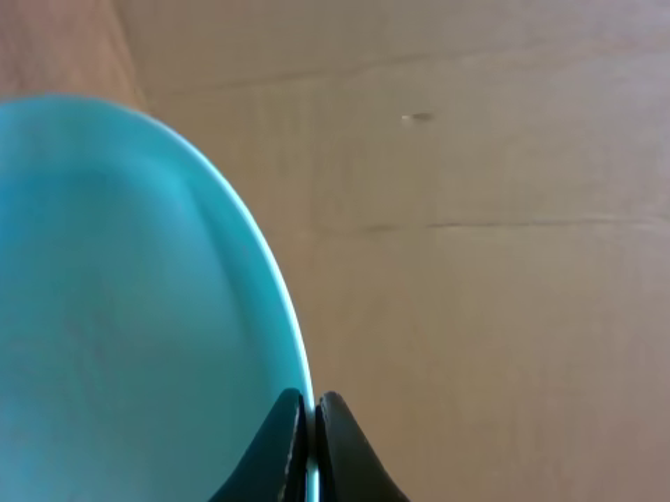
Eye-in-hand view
- Find the distance between the light blue plate at column 62, row 307 and the camera. In inches, please. Roughly is fine.
- 5 inches
- how about point column 180, row 27, is it farther than 20 inches from the camera
- nope
- Can you tell how far point column 105, row 364 is from the camera? In inches, please. Roughly is fine.
- 5 inches
- How far from the camera would you say point column 264, row 147 is? In inches, please. Roughly is fine.
- 16 inches
- Can you tell me which is farther away, point column 180, row 427 or point column 500, row 366?
- point column 500, row 366
- How far away from the viewer does point column 406, row 329 sit? In inches, please. Roughly is fine.
- 18 inches
- What distance separates point column 538, row 94 from the camera? In inches, please. Roughly is fine.
- 14 inches
